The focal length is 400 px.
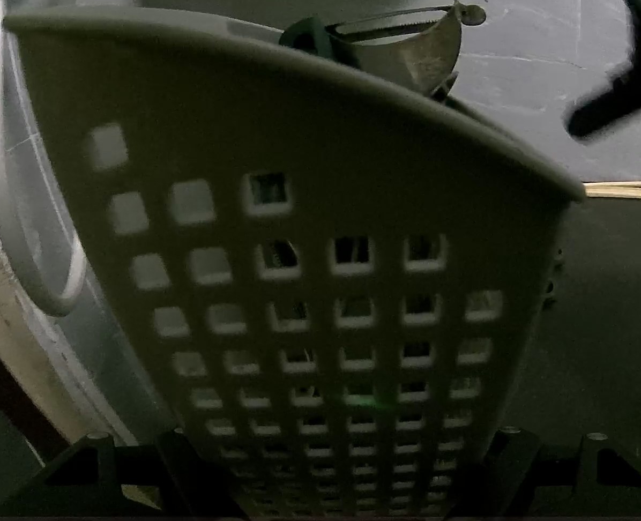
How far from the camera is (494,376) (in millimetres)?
64

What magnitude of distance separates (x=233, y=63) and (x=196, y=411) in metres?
0.062

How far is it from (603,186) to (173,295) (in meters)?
0.548

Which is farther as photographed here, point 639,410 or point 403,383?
point 639,410

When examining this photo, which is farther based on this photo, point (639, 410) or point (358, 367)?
point (639, 410)

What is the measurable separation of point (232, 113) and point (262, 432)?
59mm

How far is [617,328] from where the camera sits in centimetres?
22.6

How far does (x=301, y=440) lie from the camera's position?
0.247 feet

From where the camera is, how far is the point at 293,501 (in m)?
0.089

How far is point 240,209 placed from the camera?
0.051m

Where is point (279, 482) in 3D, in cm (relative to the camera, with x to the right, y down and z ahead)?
(-1.1, 5.2, 8.5)

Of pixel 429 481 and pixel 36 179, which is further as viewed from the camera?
pixel 36 179

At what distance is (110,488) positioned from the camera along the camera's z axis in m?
0.063

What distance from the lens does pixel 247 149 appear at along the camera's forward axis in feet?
0.154

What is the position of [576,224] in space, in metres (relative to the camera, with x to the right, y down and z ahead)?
(0.272, -0.047, 0.368)

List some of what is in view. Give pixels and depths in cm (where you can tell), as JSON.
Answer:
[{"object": "dark handle", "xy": [311, 35]}, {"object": "grey plastic utensil basket", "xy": [322, 247], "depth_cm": 5.4}, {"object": "chopsticks", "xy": [633, 191], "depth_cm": 43.0}]

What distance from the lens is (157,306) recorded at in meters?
0.060

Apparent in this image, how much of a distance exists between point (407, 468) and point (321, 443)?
2.1 centimetres
